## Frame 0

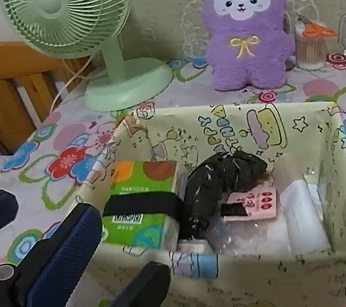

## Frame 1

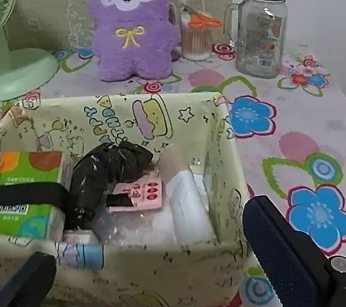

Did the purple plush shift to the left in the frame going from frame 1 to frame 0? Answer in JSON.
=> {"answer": "no"}
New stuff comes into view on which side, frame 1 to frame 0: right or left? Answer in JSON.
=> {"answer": "left"}
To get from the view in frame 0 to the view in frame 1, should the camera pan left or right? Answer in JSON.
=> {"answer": "right"}
